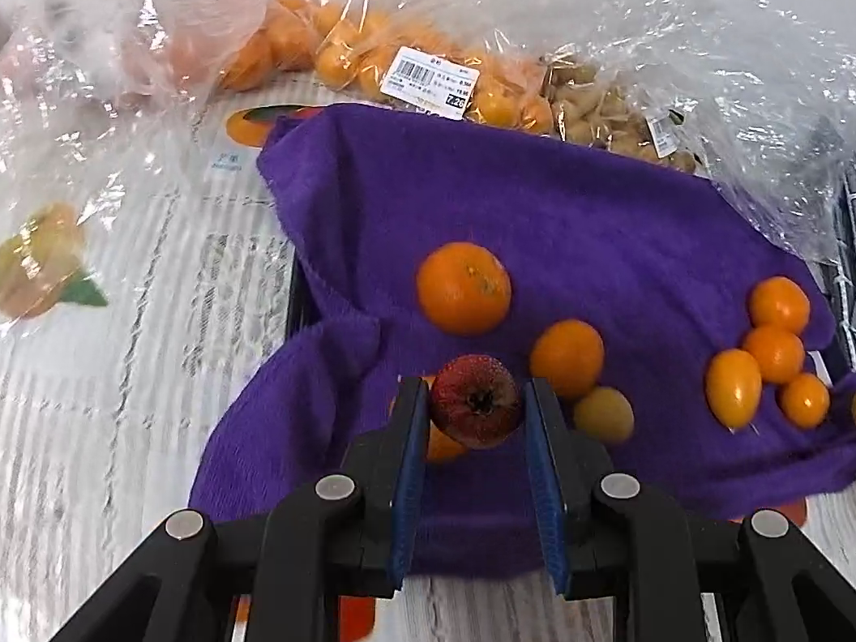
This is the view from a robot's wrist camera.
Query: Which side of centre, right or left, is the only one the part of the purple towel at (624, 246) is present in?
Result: right
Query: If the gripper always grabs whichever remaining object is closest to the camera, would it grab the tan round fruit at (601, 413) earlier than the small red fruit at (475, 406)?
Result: no
